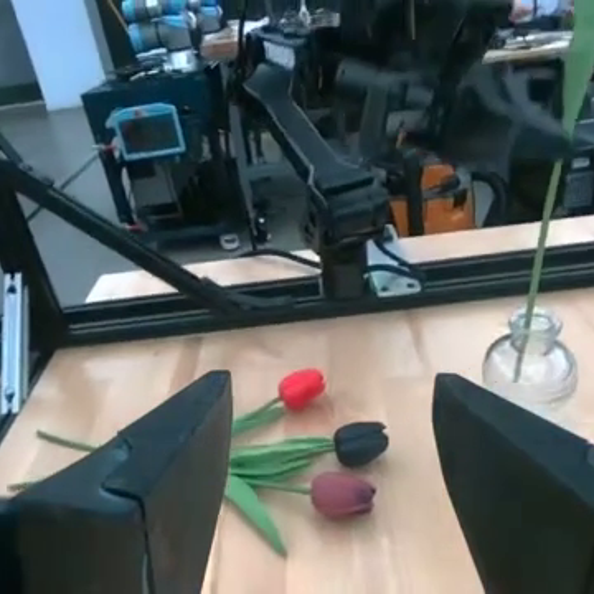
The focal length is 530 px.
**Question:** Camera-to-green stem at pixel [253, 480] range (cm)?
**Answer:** 42.3

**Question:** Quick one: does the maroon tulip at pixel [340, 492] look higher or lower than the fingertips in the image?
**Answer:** Lower.

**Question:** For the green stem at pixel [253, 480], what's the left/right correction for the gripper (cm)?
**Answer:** 3.8 to the left

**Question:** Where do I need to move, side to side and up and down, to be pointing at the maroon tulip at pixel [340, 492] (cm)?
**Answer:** 2.8 to the right; 21.1 down

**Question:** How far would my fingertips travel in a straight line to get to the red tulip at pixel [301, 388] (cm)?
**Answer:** 37.9

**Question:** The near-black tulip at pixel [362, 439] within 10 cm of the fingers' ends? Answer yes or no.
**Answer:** No.

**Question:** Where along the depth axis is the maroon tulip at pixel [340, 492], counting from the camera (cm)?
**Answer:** 38.6

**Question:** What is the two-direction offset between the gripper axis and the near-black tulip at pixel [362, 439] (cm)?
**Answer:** 4.8 to the right; 19.3 down

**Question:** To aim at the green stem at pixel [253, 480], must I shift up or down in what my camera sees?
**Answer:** down

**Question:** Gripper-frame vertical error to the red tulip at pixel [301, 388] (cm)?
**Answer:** 18.9 down

